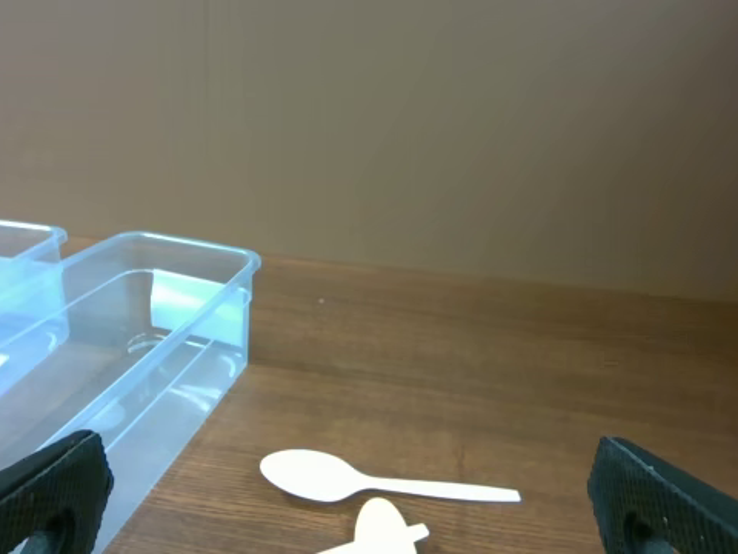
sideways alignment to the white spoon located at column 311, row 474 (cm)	left by 2.5
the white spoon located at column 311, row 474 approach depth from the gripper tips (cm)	15.9
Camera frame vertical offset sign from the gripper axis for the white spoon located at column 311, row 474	down
